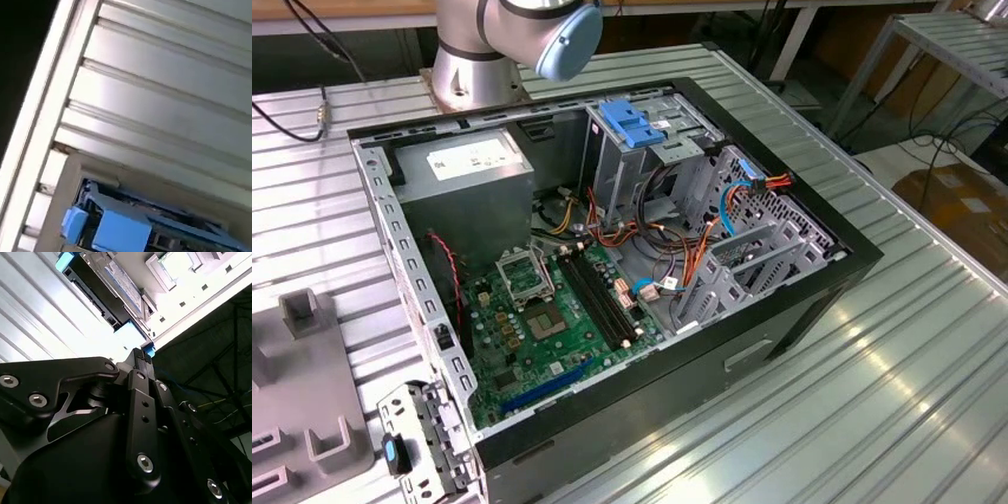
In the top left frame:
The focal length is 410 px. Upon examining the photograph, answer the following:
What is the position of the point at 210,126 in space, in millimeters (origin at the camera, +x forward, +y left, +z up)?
(377, -76, 0)

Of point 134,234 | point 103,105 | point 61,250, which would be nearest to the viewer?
point 134,234

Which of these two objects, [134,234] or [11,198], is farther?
[11,198]

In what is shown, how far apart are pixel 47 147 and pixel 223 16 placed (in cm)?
19.9

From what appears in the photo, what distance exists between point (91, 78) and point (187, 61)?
0.288 ft

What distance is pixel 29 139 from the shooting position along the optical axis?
368 mm

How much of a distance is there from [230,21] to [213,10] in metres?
0.019

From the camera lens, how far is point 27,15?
1175mm

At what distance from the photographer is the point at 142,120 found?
37.2 cm

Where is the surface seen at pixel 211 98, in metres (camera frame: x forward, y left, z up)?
(0.377, -0.077, 0.025)

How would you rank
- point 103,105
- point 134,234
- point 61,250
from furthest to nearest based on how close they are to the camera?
point 103,105
point 61,250
point 134,234

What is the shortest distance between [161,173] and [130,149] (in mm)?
35

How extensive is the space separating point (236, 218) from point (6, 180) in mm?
207

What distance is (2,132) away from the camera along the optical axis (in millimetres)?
1169

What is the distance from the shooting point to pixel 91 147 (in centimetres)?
36.8

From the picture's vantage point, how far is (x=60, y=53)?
0.369 metres

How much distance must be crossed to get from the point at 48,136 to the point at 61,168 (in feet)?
0.099

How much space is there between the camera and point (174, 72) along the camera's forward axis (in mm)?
374

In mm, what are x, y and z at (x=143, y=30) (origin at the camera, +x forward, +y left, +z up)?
(372, -15, 86)

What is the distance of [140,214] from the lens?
241 millimetres

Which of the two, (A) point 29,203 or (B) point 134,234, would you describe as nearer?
(B) point 134,234

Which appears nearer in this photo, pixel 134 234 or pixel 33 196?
pixel 134 234

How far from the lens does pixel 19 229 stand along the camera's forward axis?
1.187ft
